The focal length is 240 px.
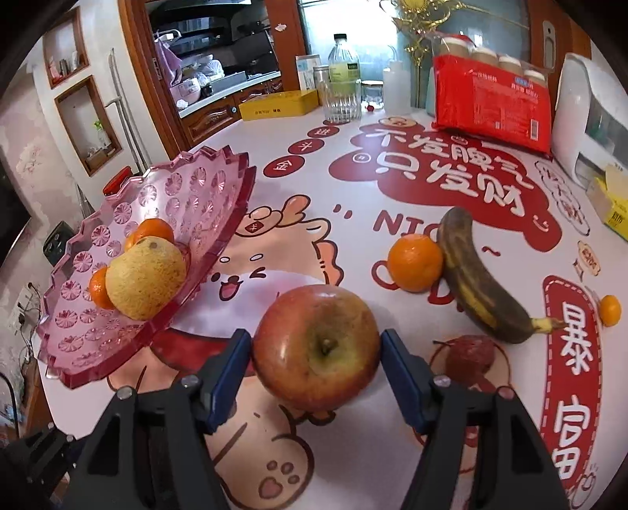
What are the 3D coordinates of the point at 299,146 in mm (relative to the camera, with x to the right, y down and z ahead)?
(-25, -196, 345)

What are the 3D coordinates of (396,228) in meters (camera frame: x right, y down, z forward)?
(0.074, -0.037, 0.207)

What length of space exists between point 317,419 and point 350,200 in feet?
0.660

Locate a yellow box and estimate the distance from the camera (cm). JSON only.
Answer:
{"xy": [278, 105], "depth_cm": 45.9}

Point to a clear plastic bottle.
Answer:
(343, 59)

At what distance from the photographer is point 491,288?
12.5cm

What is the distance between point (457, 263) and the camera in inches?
5.60

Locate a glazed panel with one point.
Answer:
(325, 19)

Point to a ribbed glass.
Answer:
[342, 100]

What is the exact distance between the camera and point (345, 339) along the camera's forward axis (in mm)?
103

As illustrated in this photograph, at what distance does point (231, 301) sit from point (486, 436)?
0.184m

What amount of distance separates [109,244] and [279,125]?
15.56 inches

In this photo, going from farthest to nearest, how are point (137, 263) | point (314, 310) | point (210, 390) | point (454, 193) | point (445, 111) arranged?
point (445, 111), point (454, 193), point (137, 263), point (314, 310), point (210, 390)

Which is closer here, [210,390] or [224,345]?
[210,390]

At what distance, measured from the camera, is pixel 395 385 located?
0.091 metres

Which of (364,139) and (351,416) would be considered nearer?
(351,416)

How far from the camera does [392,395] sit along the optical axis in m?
0.125

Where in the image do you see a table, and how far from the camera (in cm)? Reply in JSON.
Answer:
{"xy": [353, 188], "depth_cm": 25.3}

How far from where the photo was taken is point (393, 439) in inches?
4.24

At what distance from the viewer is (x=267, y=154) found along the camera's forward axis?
1.119 ft

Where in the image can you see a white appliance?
[589, 130]

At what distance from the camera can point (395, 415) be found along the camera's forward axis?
11.6cm

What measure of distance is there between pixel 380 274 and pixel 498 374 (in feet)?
0.387
